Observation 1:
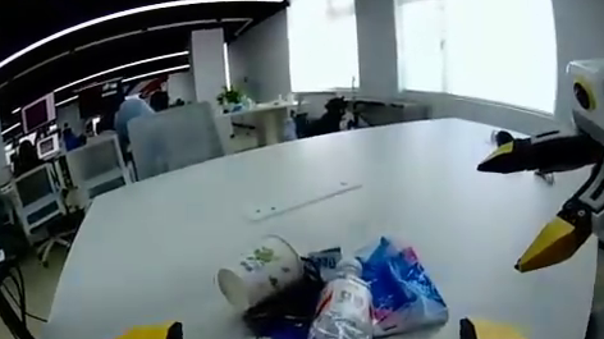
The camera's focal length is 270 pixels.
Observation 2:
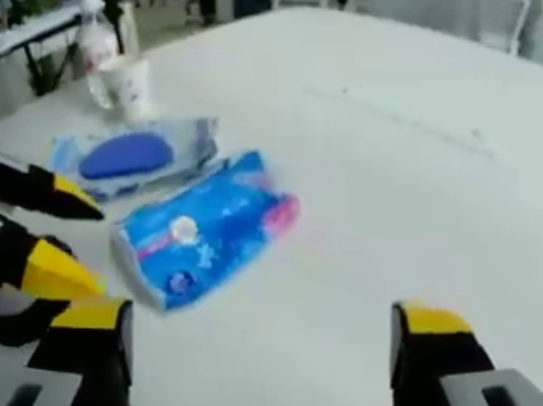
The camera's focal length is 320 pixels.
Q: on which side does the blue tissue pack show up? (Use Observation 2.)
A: Left.
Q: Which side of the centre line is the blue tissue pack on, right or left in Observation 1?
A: Right.
